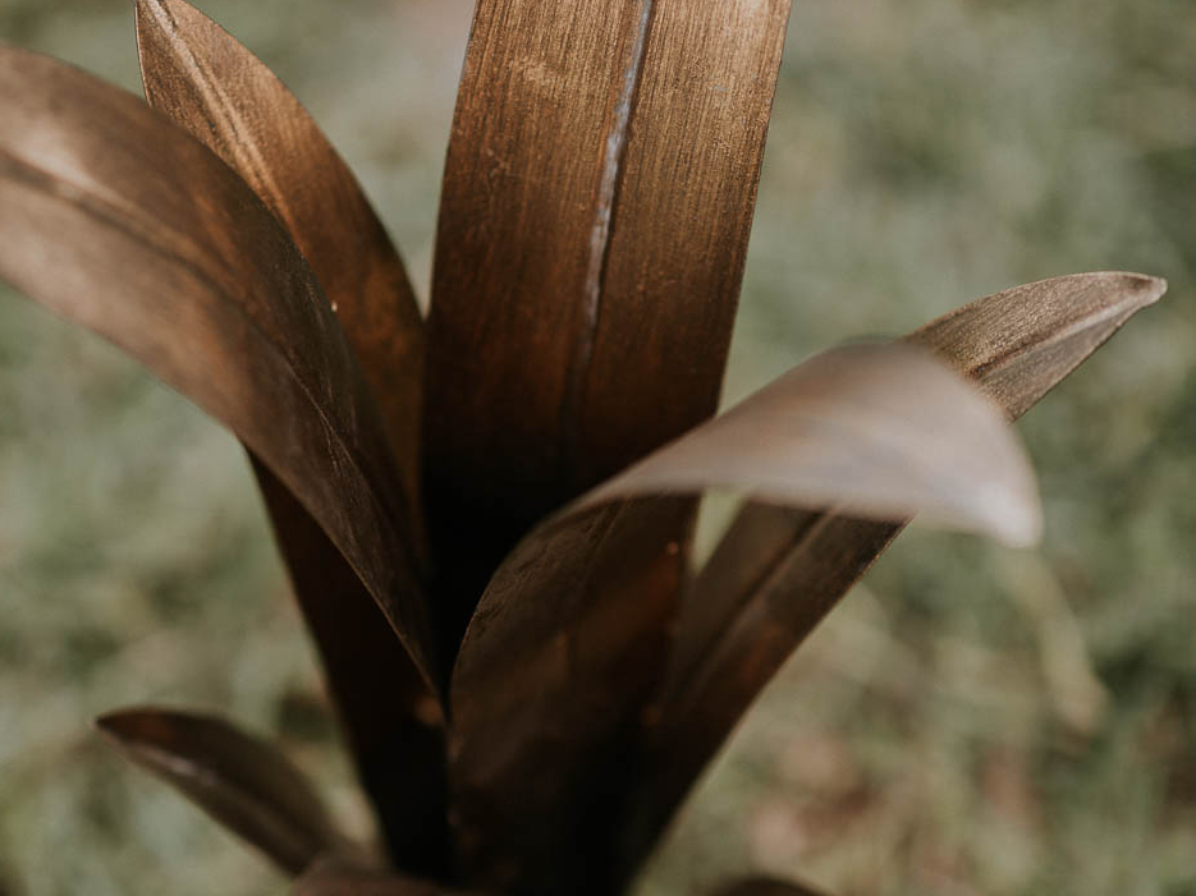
Going straight from the bronze leaf at pixel [388, 364] to the surface at [42, 239] covers 13cm.
From the viewpoint of this photo, the bronze leaf at pixel [388, 364] is 43cm away.
The surface at [384, 306] has a depth from the camera of 42cm.
The direct distance between the surface at [384, 306] and the surface at [747, 31] works out to 10cm.
